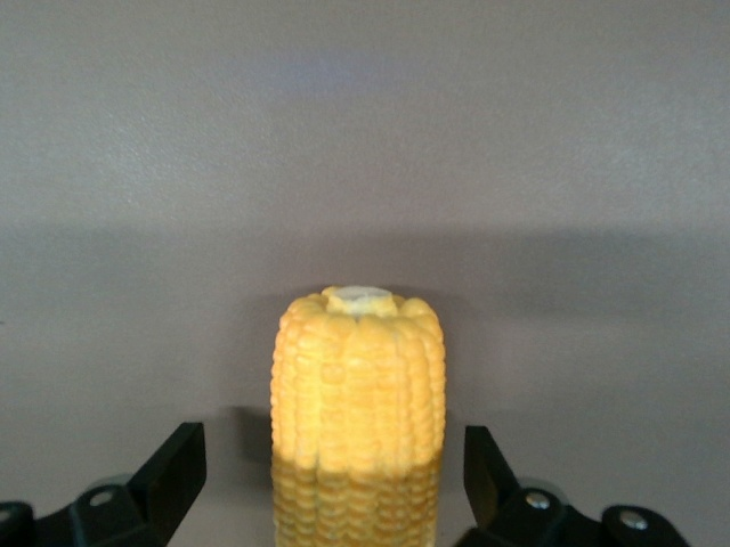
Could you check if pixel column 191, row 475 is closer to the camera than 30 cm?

Yes

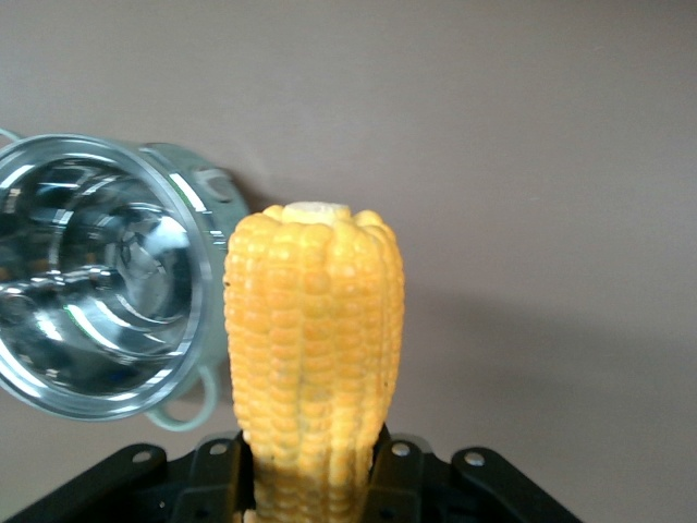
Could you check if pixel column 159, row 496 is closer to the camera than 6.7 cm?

No

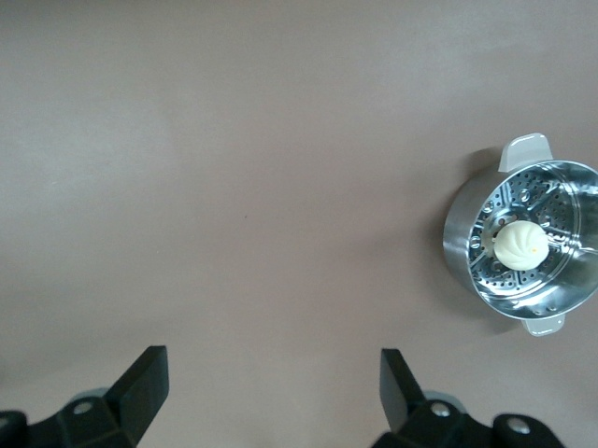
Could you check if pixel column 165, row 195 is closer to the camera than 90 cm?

Yes

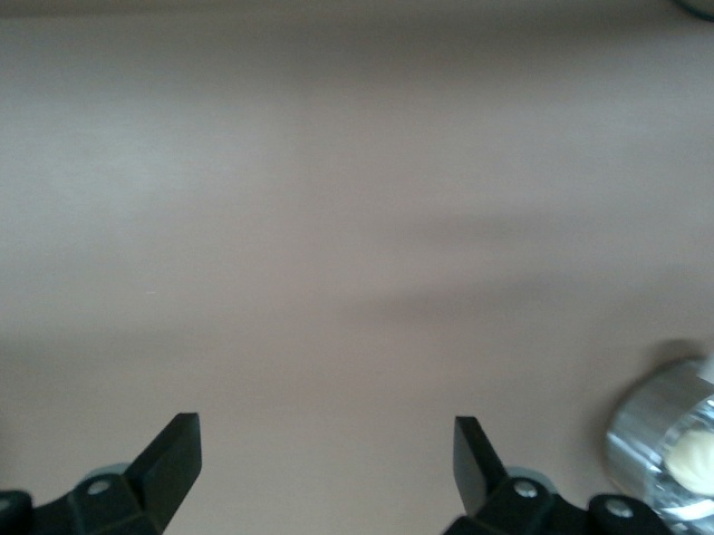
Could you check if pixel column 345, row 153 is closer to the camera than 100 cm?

Yes

